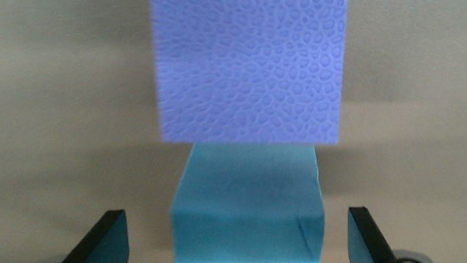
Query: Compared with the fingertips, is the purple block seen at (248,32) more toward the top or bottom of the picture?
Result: The purple block seen at (248,32) is nearer the top of the picture than the fingertips.
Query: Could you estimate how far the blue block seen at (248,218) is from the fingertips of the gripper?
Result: Looks like 4.6 centimetres.
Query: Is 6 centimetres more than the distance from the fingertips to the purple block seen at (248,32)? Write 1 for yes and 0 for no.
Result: 0
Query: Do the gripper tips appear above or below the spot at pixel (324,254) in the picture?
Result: The gripper tips appear above the spot at pixel (324,254) in the picture.
